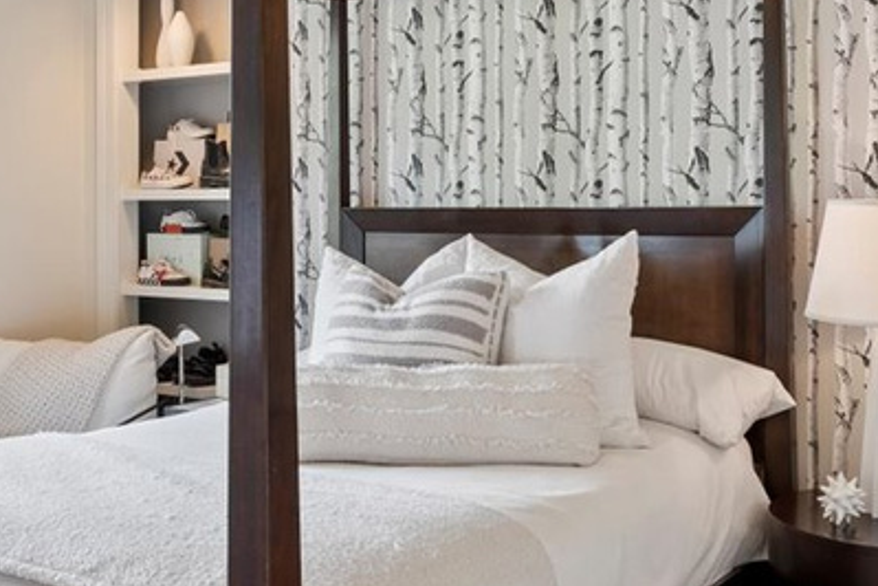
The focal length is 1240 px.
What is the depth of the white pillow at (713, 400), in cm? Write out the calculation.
Edges: (631, 356), (795, 405)
Physical size ≈ 41.3 cm
Size in the image = √((795 - 631)² + (405 - 356)²) = 171 px
Distance = focal length × physical size / size in the image = 1240 × 41.3 / 171 = 299.5 cm
